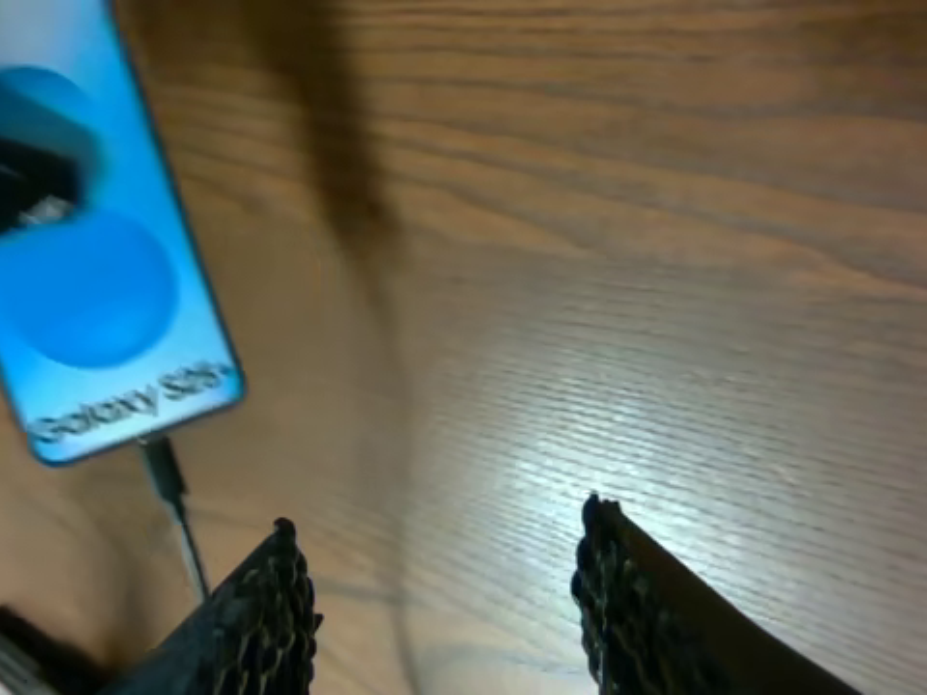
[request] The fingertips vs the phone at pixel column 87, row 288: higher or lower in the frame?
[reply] Lower
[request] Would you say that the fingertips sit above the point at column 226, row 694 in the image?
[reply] Yes
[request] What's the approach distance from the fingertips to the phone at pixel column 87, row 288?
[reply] 12 centimetres
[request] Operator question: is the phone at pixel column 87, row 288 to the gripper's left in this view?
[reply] Yes
